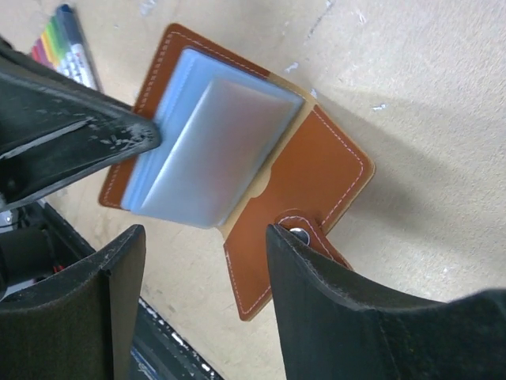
Operator: What's the sideways correction so the jaws line up with the small brown leather card holder near x=317, y=170?
(A) 52 millimeters to the right (B) 52 millimeters to the left
Robot: A
Operator: What forward distance along the gripper's axis separates the fingertips from the small brown leather card holder near x=317, y=170?
(A) 27 millimeters (B) 39 millimeters
Robot: A
